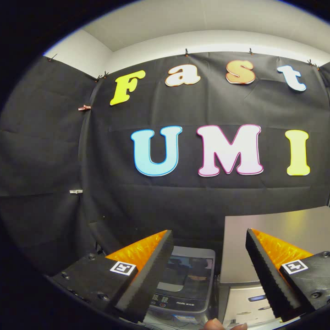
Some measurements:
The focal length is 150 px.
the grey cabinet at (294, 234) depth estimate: 8.0in
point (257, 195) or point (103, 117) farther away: Point (103, 117)
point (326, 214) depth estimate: 8.8in
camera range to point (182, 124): 32.9in
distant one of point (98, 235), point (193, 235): Point (98, 235)
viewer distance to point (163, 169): 33.9in
